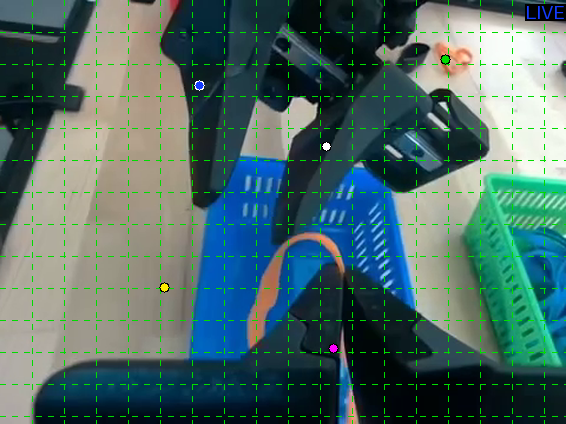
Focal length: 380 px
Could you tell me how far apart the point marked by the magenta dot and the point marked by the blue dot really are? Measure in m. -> 0.109 meters
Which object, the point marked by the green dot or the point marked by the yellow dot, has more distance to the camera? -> the point marked by the green dot
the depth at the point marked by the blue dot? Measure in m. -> 0.138 meters
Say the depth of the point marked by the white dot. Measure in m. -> 0.135 meters
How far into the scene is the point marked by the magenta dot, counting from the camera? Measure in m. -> 0.061 meters
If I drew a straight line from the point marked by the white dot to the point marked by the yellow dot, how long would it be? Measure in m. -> 0.161 meters
